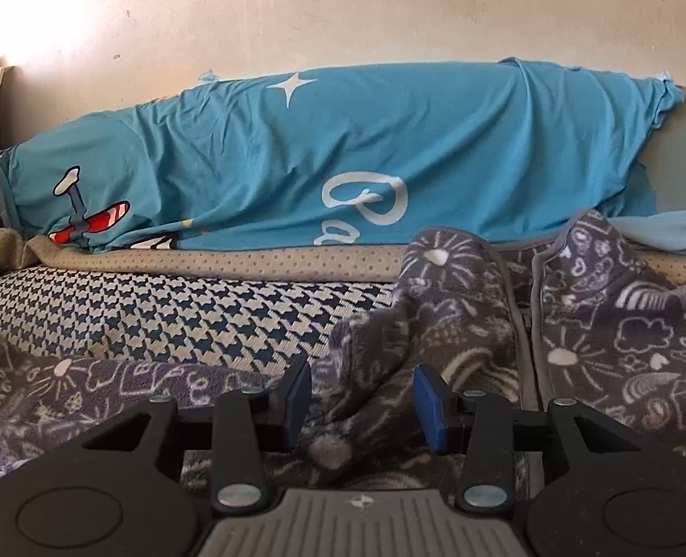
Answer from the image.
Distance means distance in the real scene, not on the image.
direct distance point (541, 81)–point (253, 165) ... 26.4 centimeters.
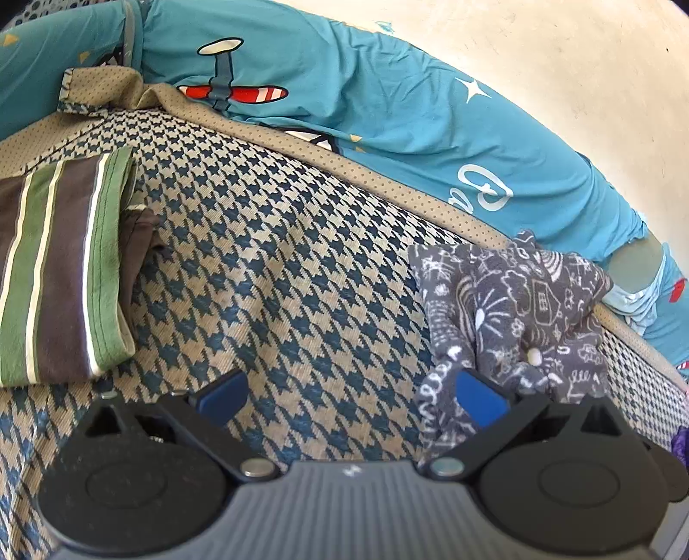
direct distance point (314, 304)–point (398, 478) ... 18.7 centimeters.
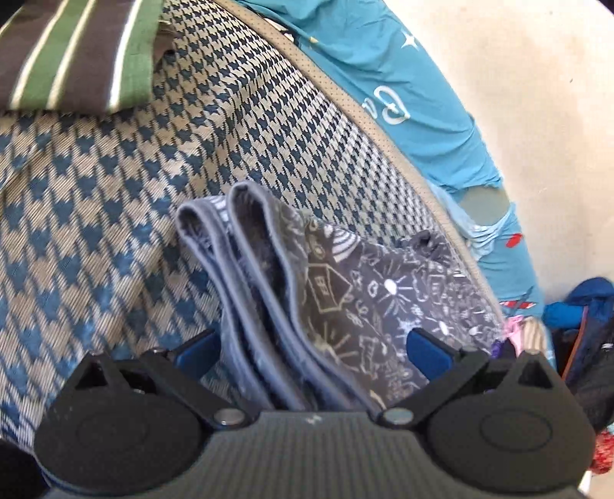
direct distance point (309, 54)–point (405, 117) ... 19.9 centimeters.
